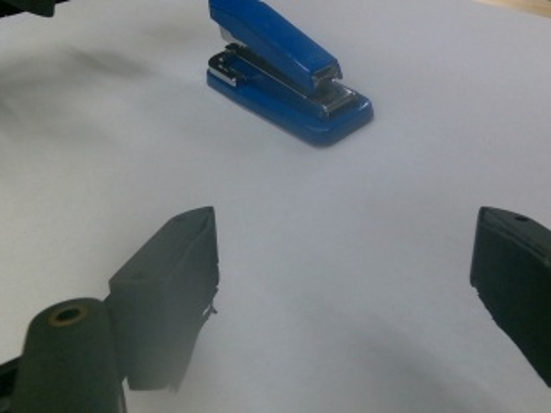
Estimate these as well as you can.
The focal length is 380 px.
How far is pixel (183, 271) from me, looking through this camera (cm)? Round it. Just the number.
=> 8
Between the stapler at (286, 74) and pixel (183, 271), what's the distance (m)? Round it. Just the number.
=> 0.18
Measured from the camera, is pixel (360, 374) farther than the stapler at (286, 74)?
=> No.
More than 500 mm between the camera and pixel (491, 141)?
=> No.
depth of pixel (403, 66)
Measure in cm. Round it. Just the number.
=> 27
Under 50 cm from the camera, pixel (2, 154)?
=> Yes.
